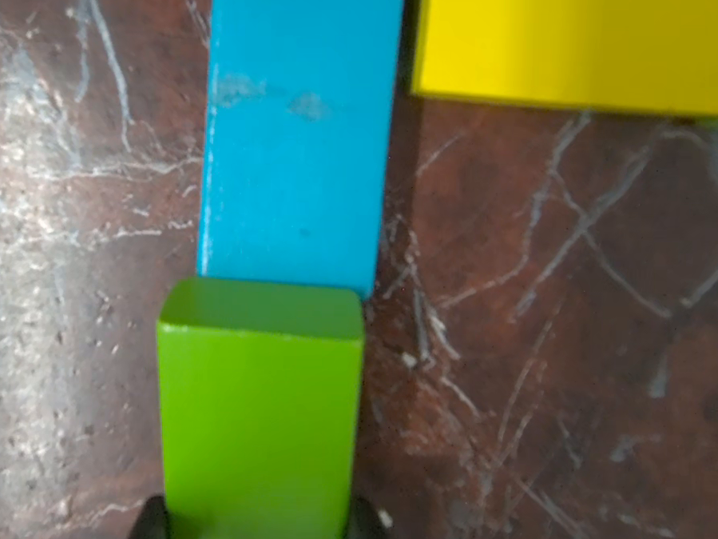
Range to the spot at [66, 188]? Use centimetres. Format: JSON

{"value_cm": 9.4}

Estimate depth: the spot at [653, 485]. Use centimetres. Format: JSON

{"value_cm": 12.0}

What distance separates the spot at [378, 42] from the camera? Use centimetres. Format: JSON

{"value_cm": 8.3}

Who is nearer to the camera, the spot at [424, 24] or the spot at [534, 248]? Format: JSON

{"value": "spot at [424, 24]"}

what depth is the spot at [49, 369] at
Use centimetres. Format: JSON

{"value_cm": 10.1}

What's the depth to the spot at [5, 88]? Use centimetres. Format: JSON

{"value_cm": 8.9}

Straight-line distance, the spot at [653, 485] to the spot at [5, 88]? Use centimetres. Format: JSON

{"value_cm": 14.3}

